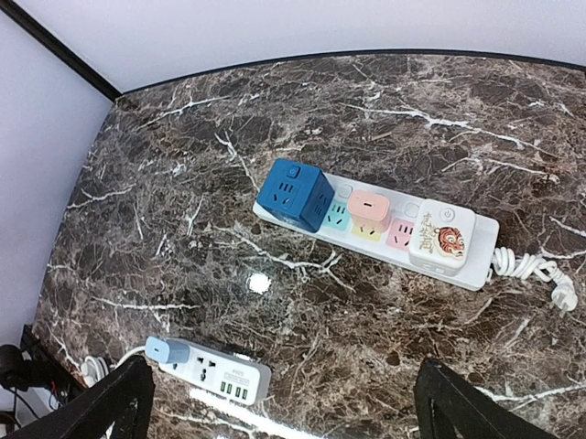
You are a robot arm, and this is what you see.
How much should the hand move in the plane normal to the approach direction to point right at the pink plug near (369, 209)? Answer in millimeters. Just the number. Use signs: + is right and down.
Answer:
85, 37
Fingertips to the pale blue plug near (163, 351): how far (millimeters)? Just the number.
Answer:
310
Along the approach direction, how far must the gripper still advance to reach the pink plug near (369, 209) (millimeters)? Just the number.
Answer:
222
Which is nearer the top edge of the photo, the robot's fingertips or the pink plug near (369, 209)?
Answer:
the pink plug near (369, 209)
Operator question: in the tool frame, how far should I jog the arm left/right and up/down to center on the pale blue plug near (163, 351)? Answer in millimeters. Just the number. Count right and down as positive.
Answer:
-150, 206
